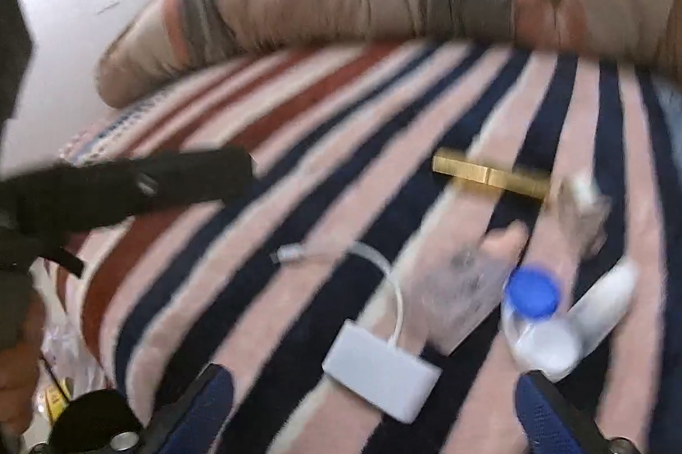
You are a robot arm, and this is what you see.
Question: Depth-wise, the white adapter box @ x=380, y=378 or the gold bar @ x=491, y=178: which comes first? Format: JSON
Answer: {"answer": "white adapter box"}

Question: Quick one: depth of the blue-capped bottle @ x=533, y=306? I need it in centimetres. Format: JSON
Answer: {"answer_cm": 16.0}

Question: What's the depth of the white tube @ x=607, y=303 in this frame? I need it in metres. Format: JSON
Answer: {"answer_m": 0.150}

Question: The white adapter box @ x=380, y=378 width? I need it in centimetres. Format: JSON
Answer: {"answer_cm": 3.0}

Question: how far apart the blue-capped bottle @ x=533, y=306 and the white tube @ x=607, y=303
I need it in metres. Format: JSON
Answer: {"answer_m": 0.042}

